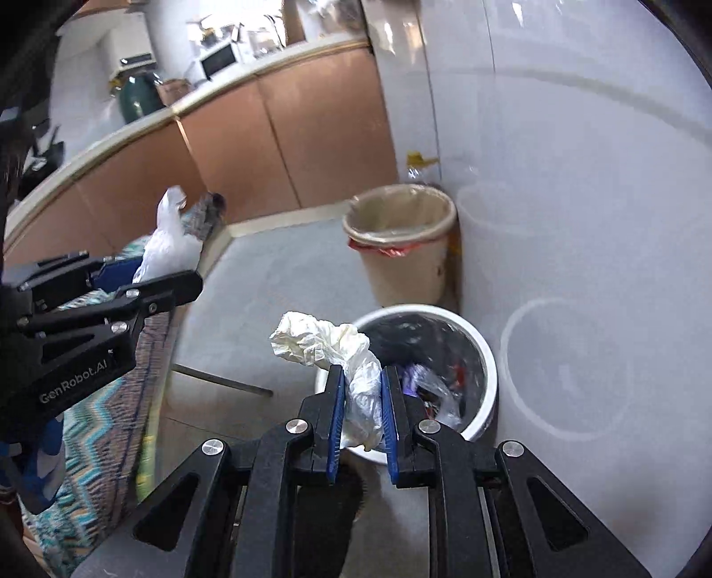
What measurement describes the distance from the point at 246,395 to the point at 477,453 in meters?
0.751

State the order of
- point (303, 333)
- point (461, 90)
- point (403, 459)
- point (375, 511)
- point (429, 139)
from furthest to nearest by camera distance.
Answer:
point (429, 139), point (375, 511), point (461, 90), point (303, 333), point (403, 459)

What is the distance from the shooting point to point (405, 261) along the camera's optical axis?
598 millimetres

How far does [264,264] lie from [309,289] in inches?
12.09

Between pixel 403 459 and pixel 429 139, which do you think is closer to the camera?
pixel 403 459

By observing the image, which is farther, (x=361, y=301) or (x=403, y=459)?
(x=361, y=301)

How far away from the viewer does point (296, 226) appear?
125.9cm

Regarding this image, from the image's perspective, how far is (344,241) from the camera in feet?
3.553

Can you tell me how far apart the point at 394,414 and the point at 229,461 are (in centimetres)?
5.2

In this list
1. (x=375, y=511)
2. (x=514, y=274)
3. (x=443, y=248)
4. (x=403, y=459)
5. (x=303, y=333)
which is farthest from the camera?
(x=443, y=248)

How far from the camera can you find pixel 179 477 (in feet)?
0.148

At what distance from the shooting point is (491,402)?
30.3 cm

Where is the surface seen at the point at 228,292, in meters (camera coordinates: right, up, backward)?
(-0.546, 0.044, -1.024)

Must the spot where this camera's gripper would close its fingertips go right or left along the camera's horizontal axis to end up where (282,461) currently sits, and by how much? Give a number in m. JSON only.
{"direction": "left", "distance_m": 0.021}

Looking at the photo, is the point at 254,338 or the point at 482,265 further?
the point at 254,338

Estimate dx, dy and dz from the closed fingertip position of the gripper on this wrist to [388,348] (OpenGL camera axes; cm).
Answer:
(4.3, -4.3, -34.1)

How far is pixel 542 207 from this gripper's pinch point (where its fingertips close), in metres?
0.180

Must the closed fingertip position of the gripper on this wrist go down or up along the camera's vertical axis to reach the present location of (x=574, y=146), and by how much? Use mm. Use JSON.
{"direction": "up", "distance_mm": 127}

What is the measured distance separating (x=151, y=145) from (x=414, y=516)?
146.7 centimetres

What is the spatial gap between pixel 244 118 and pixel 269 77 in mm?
209

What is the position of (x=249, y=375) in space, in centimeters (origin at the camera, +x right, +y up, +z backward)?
(-33.0, -21.0, -73.2)

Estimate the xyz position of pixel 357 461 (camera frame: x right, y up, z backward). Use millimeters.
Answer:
(-12, -338, -516)

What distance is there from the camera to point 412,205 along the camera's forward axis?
2.375ft

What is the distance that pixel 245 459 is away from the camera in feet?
0.201

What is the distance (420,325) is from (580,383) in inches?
12.41

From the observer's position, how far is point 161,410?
6.68 inches

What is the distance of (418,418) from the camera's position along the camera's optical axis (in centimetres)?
8.0
